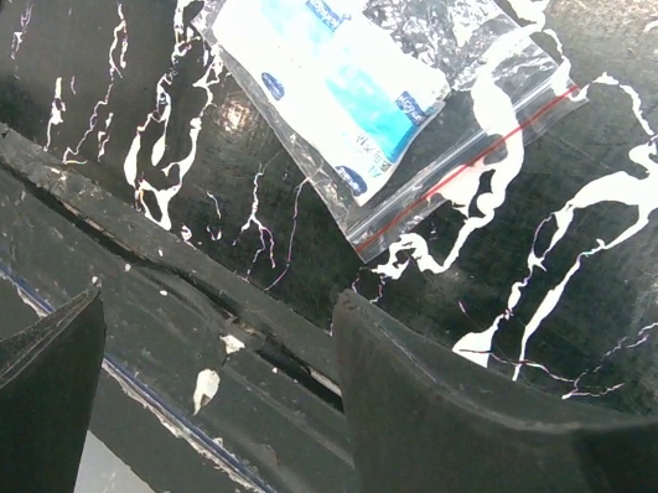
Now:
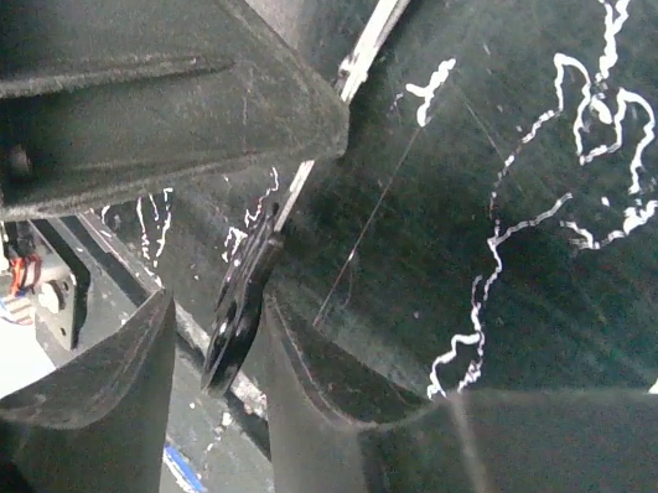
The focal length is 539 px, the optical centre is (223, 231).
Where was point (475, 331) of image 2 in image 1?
[121, 20]
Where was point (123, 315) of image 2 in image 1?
out of view
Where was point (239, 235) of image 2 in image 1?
[19, 35]
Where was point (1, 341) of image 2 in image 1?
out of view
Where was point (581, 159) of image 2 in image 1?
out of view
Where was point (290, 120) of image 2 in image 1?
out of view
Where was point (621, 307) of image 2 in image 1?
out of view
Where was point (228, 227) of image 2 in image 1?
[13, 33]
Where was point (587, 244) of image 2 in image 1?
out of view
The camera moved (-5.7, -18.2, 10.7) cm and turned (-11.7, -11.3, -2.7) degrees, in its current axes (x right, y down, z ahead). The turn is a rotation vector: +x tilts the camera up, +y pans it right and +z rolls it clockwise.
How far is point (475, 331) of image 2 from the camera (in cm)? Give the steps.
Same point in image 1: (121, 20)
Lens distortion: small
Without the rotation = (121, 20) rotated by (11.7, 11.3, 2.7) degrees = (237, -118)
Shift in y = -118 - 331 = -449 px
Pixels from centre = -118 - 231 = -349 px
Depth = (focal length * move down - pixels from centre * move ahead) / shift = (539 * (-18.2) - (-349) * 10.7) / (-449) = (-9809.8 - (-3734.3)) / (-449) = -6075.5 / (-449) = 13.5 cm
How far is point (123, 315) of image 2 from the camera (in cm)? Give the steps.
Same point in image 1: out of view, so can't triangulate
Depth: about 28.7 cm
